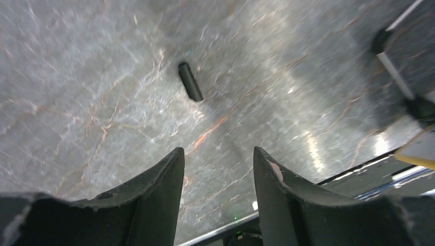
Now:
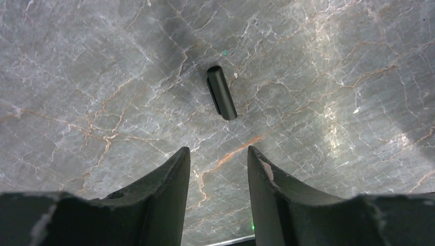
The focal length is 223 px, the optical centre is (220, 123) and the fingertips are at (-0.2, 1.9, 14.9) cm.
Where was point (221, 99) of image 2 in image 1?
[190, 87]
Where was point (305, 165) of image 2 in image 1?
[265, 142]
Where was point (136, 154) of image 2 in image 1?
[127, 141]
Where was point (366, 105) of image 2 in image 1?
[296, 86]
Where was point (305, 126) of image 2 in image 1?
[256, 106]
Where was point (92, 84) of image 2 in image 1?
[95, 82]
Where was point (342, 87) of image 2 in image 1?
[276, 73]
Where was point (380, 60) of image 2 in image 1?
[296, 51]
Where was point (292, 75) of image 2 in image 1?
[238, 66]
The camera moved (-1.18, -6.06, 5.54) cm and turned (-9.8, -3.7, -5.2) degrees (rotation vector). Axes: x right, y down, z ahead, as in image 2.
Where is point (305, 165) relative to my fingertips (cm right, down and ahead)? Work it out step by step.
In image 1: (265, 142)
Lens distortion: small
Without the rotation = (265, 142) rotated by (9.8, 3.7, 5.2) degrees = (280, 109)
Disparity in y = 109 - 165 = -56 px
Pixels from centre = 109 - 123 = -14 px
Depth = (focal length · move down - pixels from centre · move ahead) / disparity = (223 · (-6.06) - (-14) · 5.54) / (-56) = (-1351.38 - (-77.56)) / (-56) = -1273.82 / (-56) = 22.7 cm
Right of the camera = (x - centre x) · depth / focal length = (305 - 220) · 22.7 / 223 = 8.7 cm
Down from the camera = (y - centre y) · depth / focal length = (165 - 123) · 22.7 / 223 = 4.3 cm
Offset = (right, down, depth) - fingertips = (8.7, 4.3, 22.7) - (-0.2, 1.9, 14.9) = (8.9, 2.4, 7.8) cm
Would the fingertips close on that exact spot? no
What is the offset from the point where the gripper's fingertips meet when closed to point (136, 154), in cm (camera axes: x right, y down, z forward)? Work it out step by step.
In image 1: (127, 141)
Lens distortion: small
Without the rotation = (127, 141) rotated by (9.8, 3.7, 5.2) degrees = (144, 95)
Disparity in y = 95 - 154 = -59 px
Pixels from centre = 95 - 123 = -28 px
Depth = (focal length · move down - pixels from centre · move ahead) / disparity = (223 · (-6.06) - (-28) · 5.54) / (-59) = (-1351.38 - (-155.12)) / (-59) = -1196.26 / (-59) = 20.3 cm
Right of the camera = (x - centre x) · depth / focal length = (136 - 220) · 20.3 / 223 = -7.6 cm
Down from the camera = (y - centre y) · depth / focal length = (154 - 123) · 20.3 / 223 = 2.8 cm
Offset = (right, down, depth) - fingertips = (-7.6, 2.8, 20.3) - (-0.2, 1.9, 14.9) = (-7.4, 0.9, 5.4) cm
Would the fingertips close on that exact spot? no
